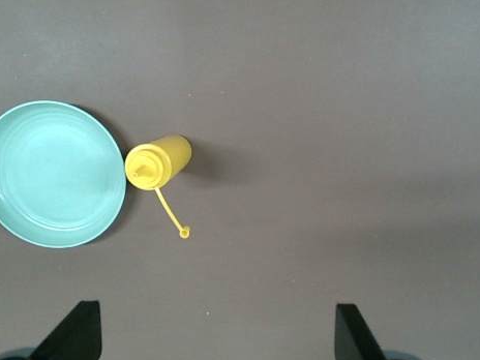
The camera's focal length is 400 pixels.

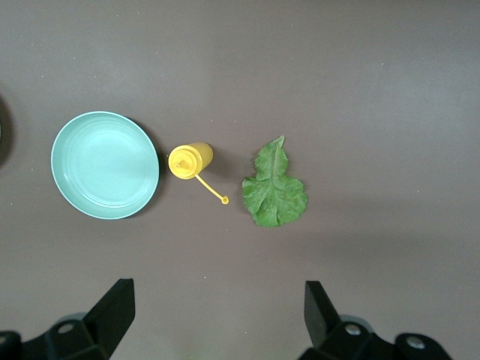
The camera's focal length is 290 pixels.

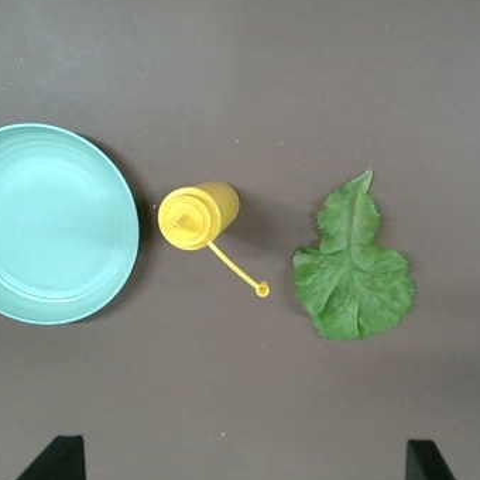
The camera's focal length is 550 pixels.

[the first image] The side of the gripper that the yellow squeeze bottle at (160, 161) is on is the left.
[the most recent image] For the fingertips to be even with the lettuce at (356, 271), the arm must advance 384 mm.
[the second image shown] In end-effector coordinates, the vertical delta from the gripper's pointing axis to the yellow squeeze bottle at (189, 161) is 60 mm up.
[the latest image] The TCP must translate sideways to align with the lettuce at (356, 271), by 83 mm right.
